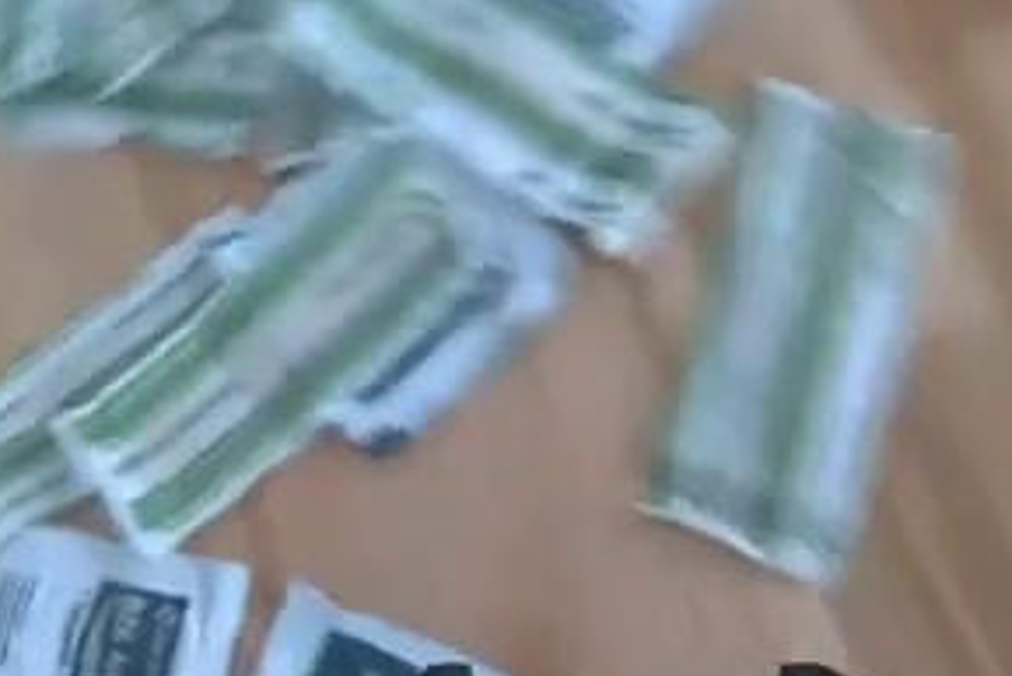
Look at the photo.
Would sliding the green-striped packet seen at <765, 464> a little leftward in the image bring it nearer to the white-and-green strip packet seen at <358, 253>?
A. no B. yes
B
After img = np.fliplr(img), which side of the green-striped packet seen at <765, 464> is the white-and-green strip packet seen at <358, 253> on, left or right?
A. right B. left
A
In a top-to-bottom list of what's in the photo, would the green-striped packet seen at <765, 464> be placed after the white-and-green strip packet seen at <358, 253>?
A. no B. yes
B
